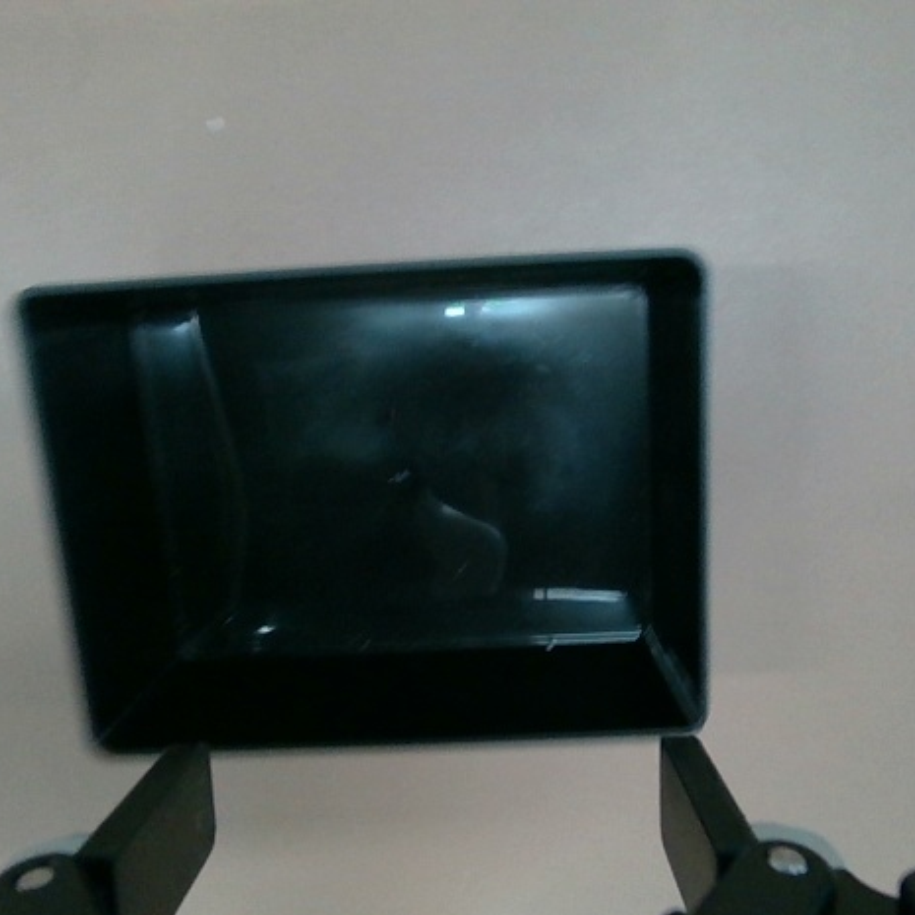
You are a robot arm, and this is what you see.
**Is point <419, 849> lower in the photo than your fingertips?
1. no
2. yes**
2

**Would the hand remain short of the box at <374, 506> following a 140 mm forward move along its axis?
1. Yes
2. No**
1

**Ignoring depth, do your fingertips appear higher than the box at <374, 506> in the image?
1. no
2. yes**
1

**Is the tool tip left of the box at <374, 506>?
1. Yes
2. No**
2

